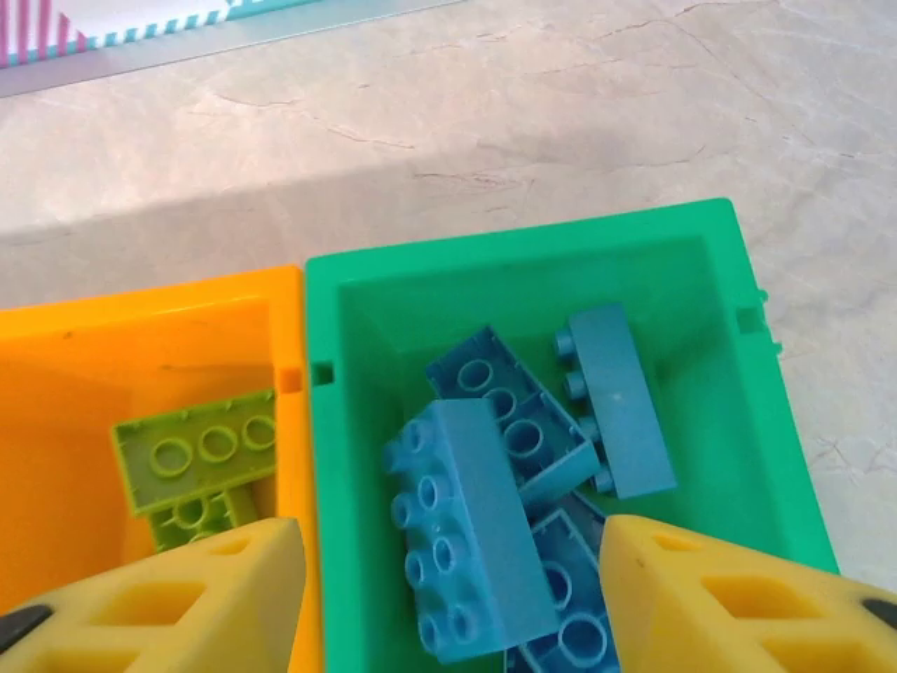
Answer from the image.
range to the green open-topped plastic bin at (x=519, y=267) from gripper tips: 8.6 centimeters
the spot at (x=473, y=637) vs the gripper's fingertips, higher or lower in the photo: lower
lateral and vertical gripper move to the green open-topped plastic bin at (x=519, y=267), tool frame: 2.0 centimeters to the right, 2.2 centimeters up
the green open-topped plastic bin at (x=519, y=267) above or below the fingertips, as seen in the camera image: above
